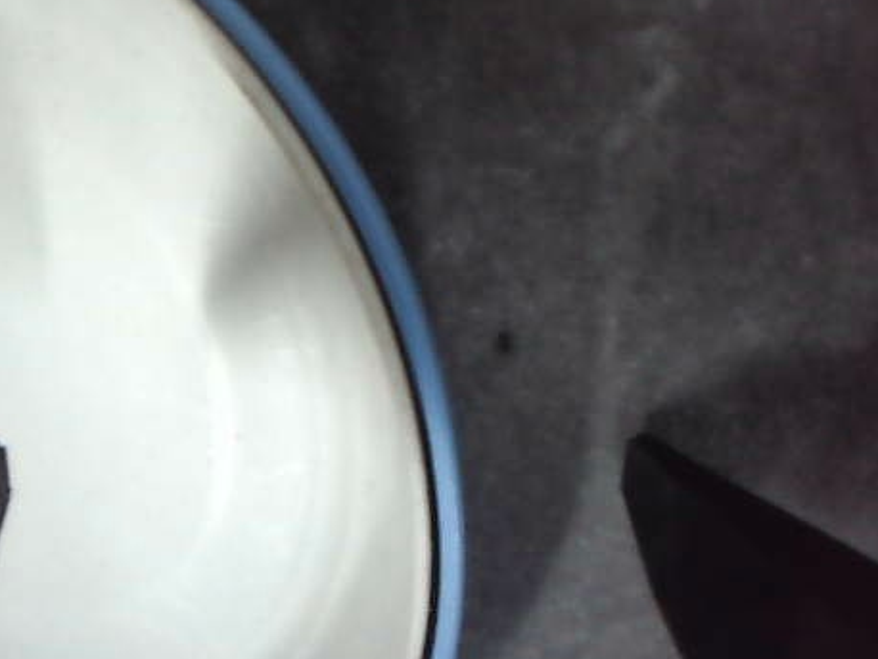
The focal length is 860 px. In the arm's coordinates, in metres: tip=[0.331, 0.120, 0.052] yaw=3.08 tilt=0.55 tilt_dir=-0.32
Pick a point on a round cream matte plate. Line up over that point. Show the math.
Round cream matte plate: pixel (6, 204)
Where the gripper would land: (366, 428)
Gap right in the picture ≈ -0.074 m
Gap up in the picture ≈ 0.029 m
Picture right, in the arm's axes = (cos(yaw), sin(yaw)) = (cos(3.08), sin(3.08)) = (-0.998, 0.062)
Picture up, in the arm's axes = (-sin(yaw), cos(yaw)) = (-0.062, -0.998)
Move = gap right × picture right + gap up × picture up = -0.074 × (-0.998, 0.062) + 0.029 × (-0.062, -0.998) = (0.072, -0.034) m
Goal = tip + move = (0.331, 0.120) + (0.072, -0.034) = (0.403, 0.086) m
Length of the move = √(0.072² + (-0.034)²) = 0.080 m
Lined up already (within 0.02 m)? 0.080 ≥ 0.02, so no
